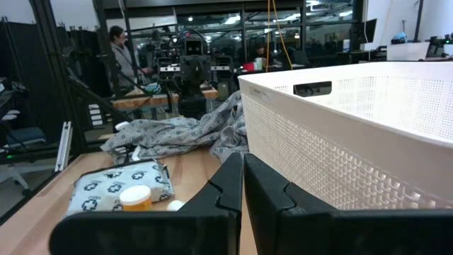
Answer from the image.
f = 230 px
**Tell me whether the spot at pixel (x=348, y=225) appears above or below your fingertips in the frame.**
below

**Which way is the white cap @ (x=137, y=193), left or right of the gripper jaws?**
left

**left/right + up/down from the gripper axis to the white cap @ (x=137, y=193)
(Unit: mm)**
left 144 mm and down 161 mm

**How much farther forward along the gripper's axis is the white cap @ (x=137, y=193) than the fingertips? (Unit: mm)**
195 mm

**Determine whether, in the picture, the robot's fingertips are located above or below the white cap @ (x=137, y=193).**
above

